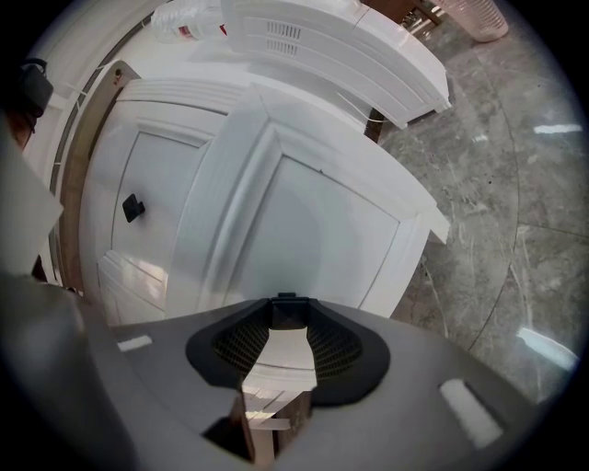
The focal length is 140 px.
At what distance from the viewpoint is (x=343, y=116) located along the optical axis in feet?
1.954

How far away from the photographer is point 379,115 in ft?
2.019

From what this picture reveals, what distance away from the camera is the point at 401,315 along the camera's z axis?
0.287 metres

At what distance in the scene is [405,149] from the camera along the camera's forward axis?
43.5cm

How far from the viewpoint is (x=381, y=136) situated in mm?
620

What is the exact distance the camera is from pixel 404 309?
0.285 metres

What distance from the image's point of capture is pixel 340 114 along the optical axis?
592mm

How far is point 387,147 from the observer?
0.552 m
